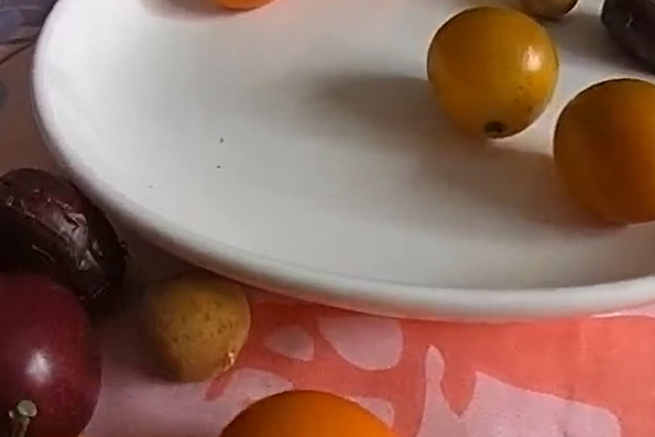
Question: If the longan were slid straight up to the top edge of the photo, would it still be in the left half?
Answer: yes

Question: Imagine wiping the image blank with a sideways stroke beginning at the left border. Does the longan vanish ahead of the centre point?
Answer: yes

